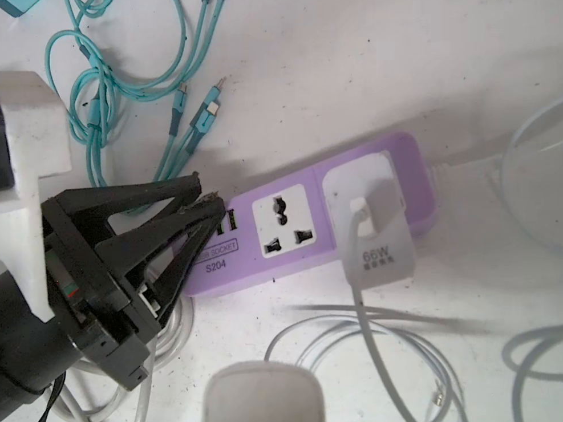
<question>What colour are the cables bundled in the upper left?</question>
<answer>Teal</answer>
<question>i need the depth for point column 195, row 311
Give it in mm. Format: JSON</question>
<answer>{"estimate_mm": 266}</answer>
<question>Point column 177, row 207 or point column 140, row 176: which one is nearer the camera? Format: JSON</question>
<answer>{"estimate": "point column 177, row 207"}</answer>
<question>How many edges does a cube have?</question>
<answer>Twelve</answer>
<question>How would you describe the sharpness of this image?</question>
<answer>It is a little soft and grainy, though the larger printed text can still be read.</answer>
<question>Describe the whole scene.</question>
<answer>A black gripper reaches in from the left over one end of a purple power strip lying on a white surface. A white charger is plugged into the strip, with a white cable running from it. Teal cables are bundled at the upper left, and more pale cables lie coiled along the bottom and right.</answer>
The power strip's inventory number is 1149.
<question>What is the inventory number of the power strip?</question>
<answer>1149</answer>
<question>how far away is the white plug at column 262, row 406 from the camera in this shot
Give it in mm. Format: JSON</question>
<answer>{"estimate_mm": 76}</answer>
